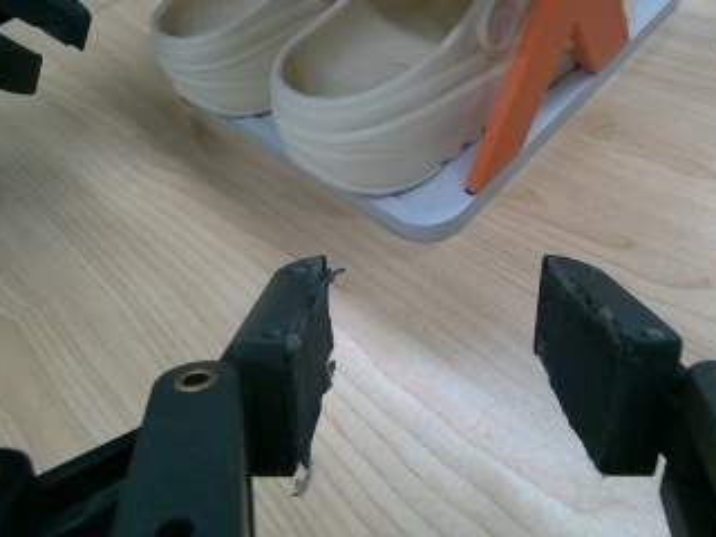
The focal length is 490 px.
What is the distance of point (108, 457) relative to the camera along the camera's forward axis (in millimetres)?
67

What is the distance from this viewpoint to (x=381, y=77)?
0.804ft

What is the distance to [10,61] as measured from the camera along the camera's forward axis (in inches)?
9.01

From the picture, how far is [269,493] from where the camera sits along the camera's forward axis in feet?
0.594

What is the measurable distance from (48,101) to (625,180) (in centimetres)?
39.6

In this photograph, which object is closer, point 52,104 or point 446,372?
point 446,372

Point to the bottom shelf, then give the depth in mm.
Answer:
(430,206), 225 mm

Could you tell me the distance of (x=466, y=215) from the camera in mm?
225

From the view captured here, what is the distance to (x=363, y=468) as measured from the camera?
0.178m

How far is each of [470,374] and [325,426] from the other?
0.198ft

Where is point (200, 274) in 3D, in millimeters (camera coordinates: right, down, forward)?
(-78, 3, 249)

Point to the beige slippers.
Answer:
(370, 77)

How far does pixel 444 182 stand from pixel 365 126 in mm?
52

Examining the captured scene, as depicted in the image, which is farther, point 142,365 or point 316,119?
point 142,365

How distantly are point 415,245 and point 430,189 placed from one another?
0.028 metres

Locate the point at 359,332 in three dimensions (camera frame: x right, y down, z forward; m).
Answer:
(0.001, 0.028, 0.211)

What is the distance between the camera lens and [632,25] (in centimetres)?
27.3

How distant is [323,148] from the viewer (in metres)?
0.214

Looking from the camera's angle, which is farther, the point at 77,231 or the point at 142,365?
the point at 77,231
